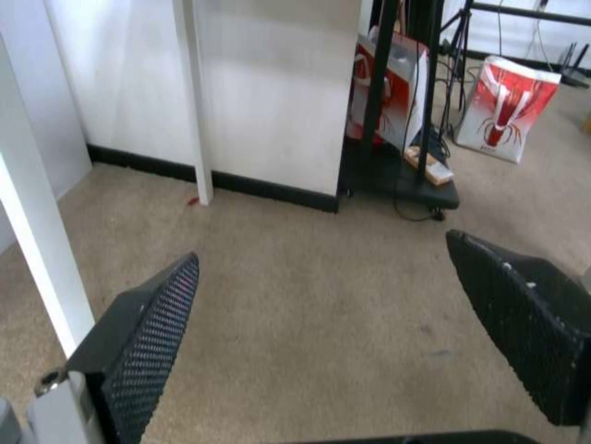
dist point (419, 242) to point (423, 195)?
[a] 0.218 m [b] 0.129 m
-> [b] 0.129 m
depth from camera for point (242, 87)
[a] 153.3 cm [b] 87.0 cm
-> [b] 87.0 cm
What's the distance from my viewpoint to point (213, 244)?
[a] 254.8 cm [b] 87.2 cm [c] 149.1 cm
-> [b] 87.2 cm
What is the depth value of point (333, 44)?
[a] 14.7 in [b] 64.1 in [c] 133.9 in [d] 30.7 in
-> [d] 30.7 in
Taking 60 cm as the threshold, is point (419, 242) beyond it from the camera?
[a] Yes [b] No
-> [a] Yes
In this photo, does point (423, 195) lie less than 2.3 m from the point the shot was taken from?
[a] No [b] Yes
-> [b] Yes
